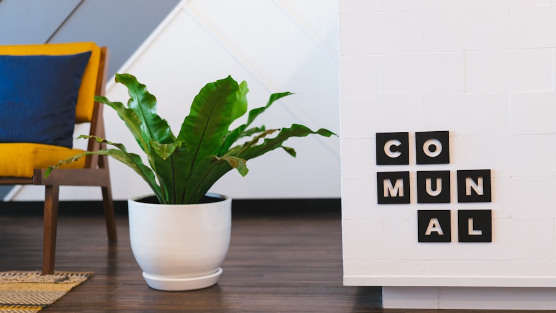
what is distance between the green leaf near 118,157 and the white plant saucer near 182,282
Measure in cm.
Approx. 44 cm.

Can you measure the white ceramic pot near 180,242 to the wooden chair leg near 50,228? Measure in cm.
Approx. 53 cm.

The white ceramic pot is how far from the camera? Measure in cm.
Approx. 239 cm.

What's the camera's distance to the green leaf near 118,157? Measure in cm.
Approx. 249 cm.

